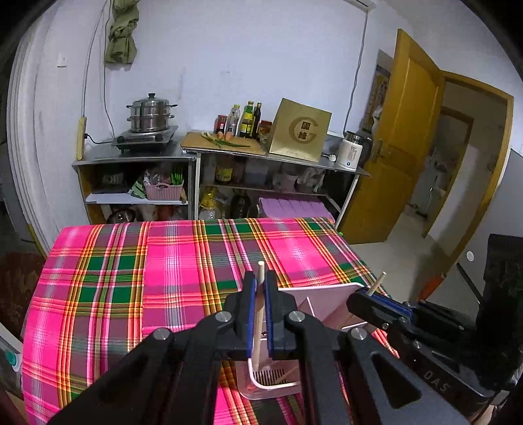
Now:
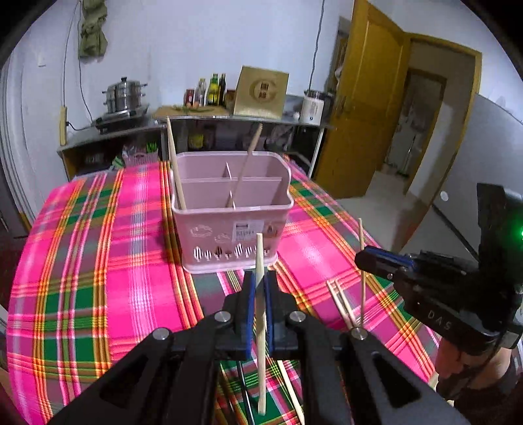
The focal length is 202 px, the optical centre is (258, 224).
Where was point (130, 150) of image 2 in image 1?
[153, 178]
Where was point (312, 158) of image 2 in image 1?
[343, 205]
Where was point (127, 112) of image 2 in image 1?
[153, 134]
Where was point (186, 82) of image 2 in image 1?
[219, 108]
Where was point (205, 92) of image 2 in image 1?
[238, 120]
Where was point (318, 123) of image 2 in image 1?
[354, 169]
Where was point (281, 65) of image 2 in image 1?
[319, 101]
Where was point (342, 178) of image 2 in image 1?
[368, 224]
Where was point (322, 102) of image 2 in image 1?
[361, 147]
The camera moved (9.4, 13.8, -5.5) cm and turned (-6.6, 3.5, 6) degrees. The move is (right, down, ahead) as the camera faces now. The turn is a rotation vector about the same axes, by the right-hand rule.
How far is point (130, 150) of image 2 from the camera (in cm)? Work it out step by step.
Match in image 1: (153, 178)
Lens distortion: too large to triangulate
Depth by eye ≈ 94.9 cm
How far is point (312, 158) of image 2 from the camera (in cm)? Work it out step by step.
Match in image 1: (343, 205)
Lens distortion: too large to triangulate
Depth by eye ≈ 140.8 cm
